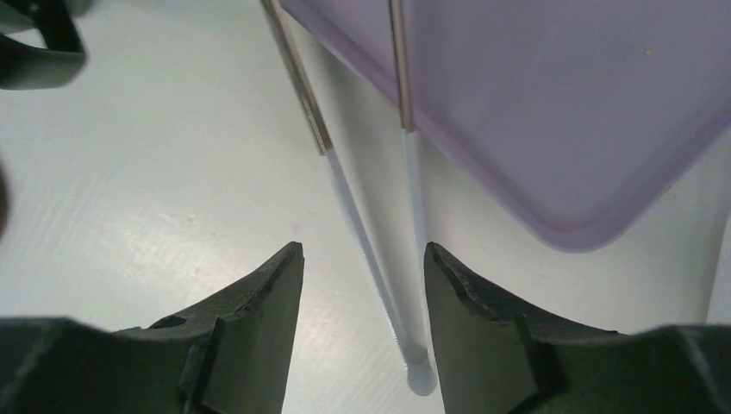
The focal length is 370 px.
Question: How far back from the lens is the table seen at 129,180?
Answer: 193 millimetres

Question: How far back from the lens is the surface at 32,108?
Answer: 183 millimetres

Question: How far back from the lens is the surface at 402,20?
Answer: 180 millimetres

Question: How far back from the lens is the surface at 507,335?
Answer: 67 millimetres

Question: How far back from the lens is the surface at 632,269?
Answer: 219 millimetres

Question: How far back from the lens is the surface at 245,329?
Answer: 77 millimetres

